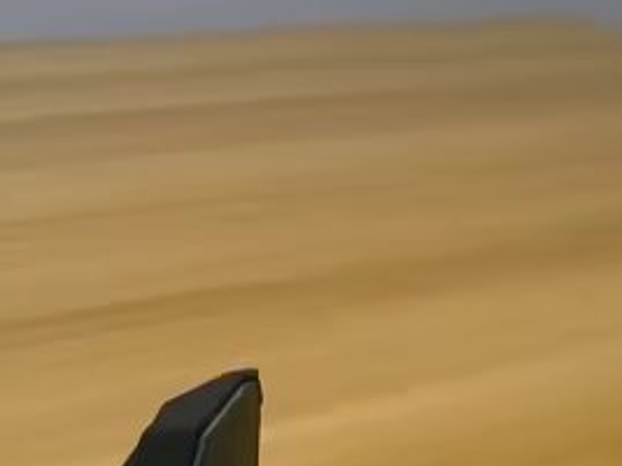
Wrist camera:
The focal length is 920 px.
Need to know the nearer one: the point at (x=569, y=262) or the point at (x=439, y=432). the point at (x=439, y=432)
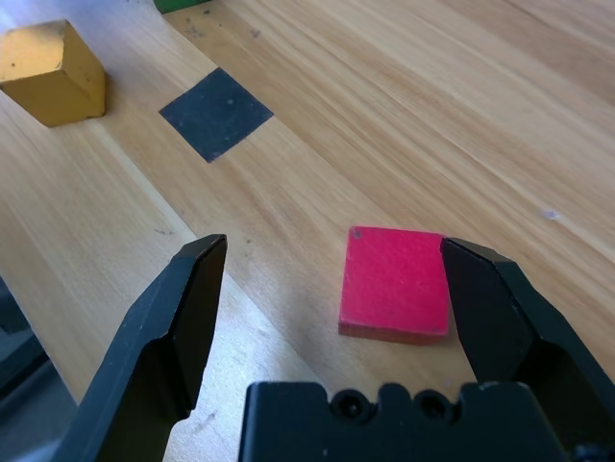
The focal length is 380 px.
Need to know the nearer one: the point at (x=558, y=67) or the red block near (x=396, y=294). the red block near (x=396, y=294)
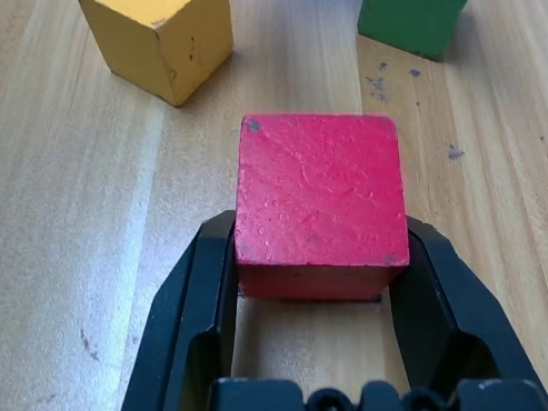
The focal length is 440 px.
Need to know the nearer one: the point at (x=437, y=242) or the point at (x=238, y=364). the point at (x=437, y=242)
